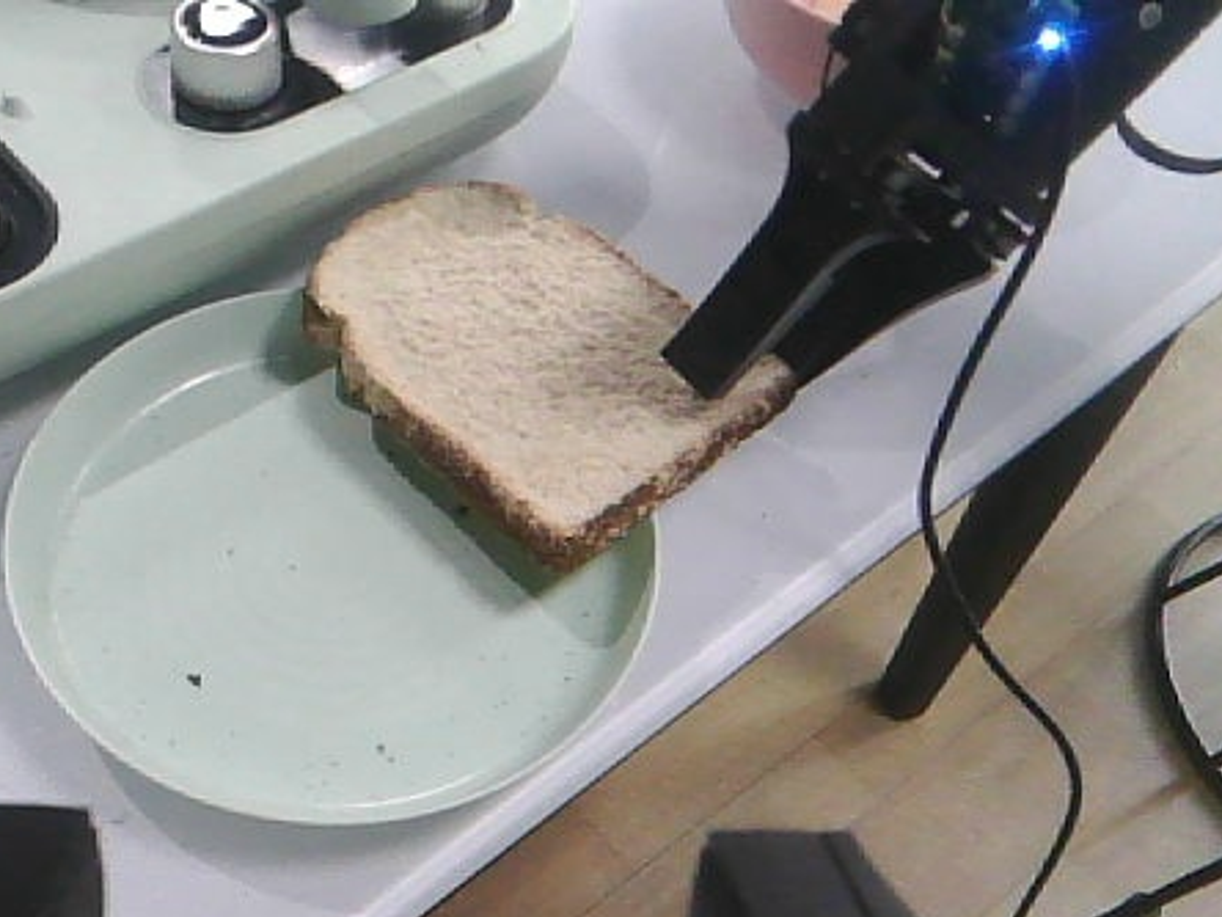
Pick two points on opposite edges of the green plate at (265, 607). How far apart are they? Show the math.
Actual size: about 17.6 cm
Edges: (49, 422), (552, 753)
Size in the image = sqrt((552 - 49)^2 + (753 - 422)^2) = 602 px
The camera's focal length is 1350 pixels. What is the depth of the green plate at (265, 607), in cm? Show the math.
Depth = focal length * actual size / size in the image = 1350 * 17.6 / 602 = 39.5 cm
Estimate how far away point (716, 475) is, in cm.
43.6
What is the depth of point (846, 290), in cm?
39.4
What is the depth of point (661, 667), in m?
0.40
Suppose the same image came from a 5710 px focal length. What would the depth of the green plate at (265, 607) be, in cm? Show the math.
Depth = focal length * actual size / size in the image = 5710 * 17.6 / 602 = 166.9 cm
